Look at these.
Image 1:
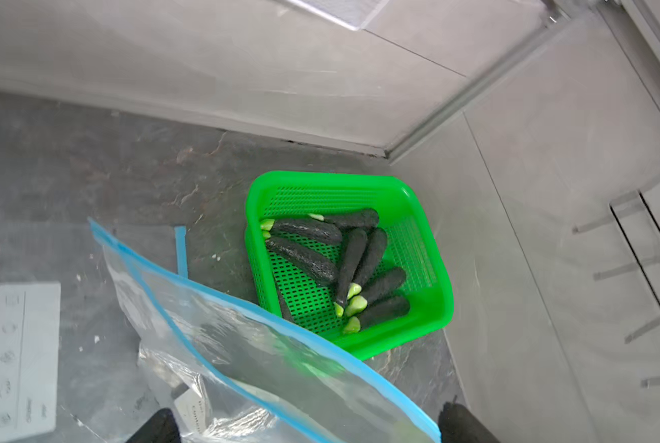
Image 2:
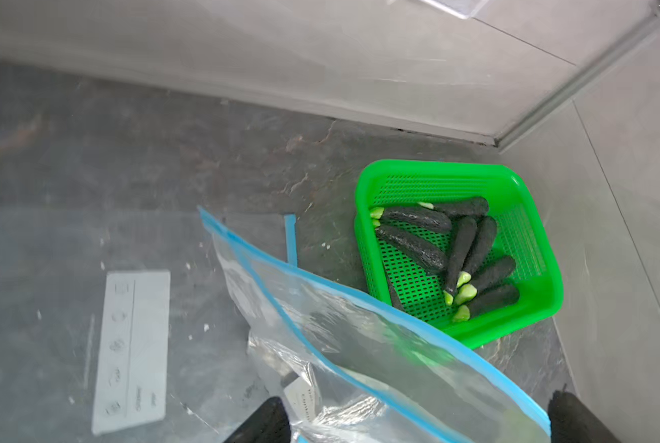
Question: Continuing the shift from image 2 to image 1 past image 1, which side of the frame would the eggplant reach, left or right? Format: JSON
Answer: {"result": "left"}

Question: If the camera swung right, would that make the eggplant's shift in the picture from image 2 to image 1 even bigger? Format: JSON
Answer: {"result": "yes"}

